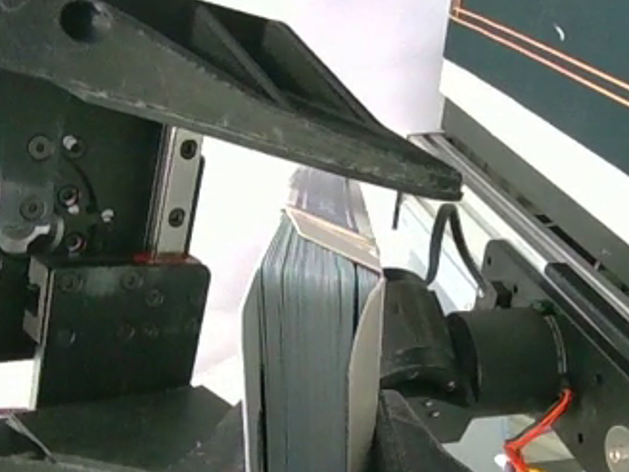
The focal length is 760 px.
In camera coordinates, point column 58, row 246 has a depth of 20.5 cm.
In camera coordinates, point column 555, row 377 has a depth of 41.4 cm.
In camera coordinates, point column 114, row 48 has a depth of 15.2 cm.
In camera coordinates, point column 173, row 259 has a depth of 21.8 cm.
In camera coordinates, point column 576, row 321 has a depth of 41.2 cm.
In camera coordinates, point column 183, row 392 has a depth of 22.4 cm.
